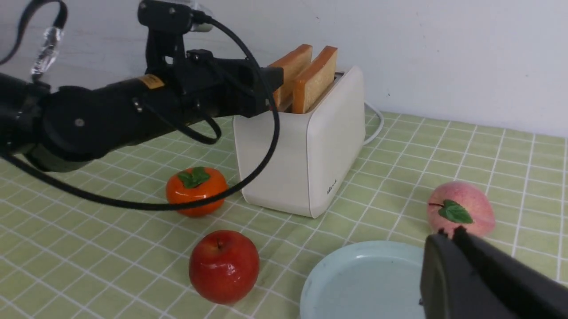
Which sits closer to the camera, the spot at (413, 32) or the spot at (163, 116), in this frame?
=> the spot at (163, 116)
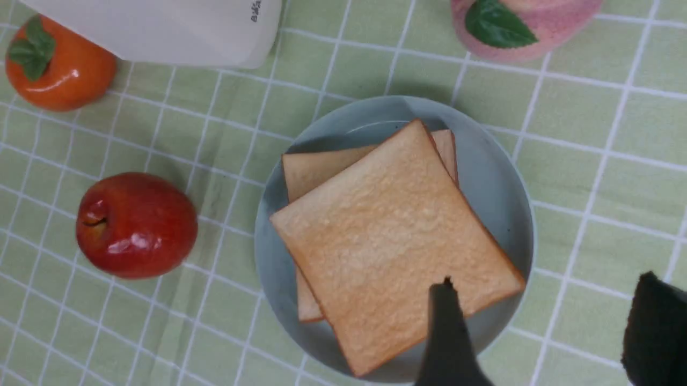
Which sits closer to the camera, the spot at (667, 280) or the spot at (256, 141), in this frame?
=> the spot at (667, 280)
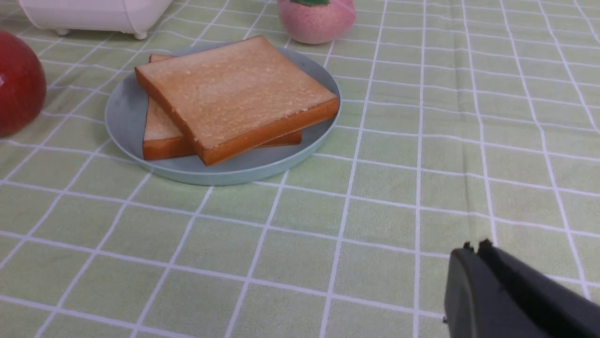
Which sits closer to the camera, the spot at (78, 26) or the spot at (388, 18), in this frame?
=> the spot at (78, 26)
